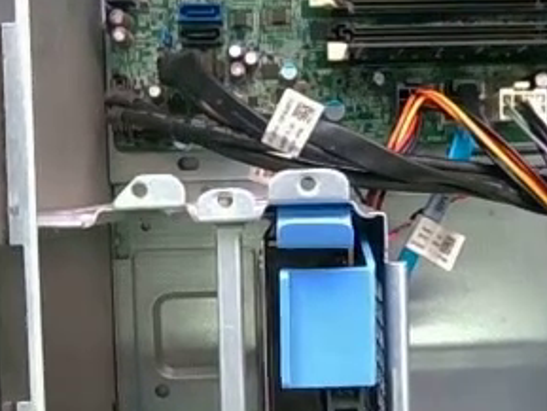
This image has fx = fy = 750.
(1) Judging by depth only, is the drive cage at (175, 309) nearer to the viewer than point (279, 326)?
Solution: Nope.
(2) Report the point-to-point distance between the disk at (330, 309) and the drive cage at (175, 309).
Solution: ~6.6 inches
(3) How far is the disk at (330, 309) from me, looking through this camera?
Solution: The depth is 6.4 inches.
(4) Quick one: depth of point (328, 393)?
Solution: Its depth is about 6.6 inches.
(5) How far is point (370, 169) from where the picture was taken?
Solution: Point (370, 169) sits about 9.4 inches away.
